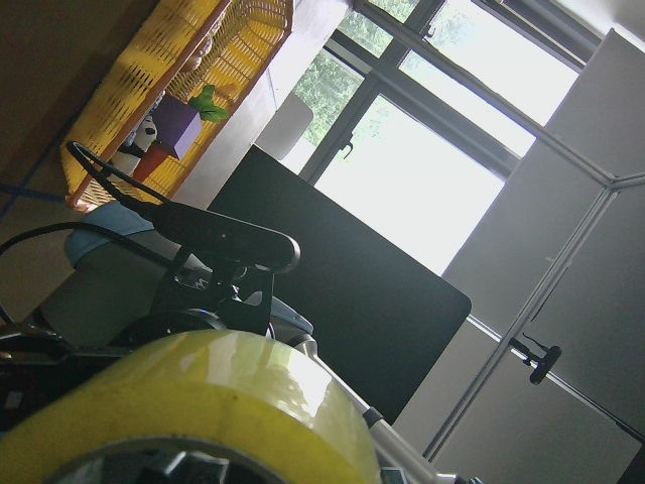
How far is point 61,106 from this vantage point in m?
0.481

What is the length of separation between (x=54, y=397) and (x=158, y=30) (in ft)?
1.480

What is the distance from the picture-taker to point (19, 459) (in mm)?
103

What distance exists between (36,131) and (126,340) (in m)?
0.326

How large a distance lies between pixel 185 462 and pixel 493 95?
4.630ft

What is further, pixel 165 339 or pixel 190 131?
pixel 190 131

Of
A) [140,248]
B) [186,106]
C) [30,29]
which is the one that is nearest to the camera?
[140,248]

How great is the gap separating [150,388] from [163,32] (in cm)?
49.7

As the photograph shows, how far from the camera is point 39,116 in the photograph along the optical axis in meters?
0.461

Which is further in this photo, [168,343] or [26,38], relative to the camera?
[26,38]

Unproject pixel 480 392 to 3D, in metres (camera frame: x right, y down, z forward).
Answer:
(0.444, 0.418, 1.324)

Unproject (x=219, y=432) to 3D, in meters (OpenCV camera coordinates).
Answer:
(-0.023, 0.041, 0.103)

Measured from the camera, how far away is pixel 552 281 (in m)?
1.332

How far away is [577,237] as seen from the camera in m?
1.341

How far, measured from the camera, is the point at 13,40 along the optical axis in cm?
37.6

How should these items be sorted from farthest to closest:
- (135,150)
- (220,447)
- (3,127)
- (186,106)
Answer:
(186,106) > (135,150) > (3,127) > (220,447)

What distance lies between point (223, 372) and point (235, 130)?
103.9 cm

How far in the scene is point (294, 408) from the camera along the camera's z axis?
0.109m

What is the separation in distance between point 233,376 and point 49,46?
1.406ft

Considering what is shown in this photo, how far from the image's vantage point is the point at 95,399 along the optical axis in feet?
0.340

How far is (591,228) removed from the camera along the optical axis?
1346 mm

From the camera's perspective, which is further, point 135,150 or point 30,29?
point 135,150

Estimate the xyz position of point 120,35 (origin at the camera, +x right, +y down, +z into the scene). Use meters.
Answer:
(-0.214, -0.221, 0.495)
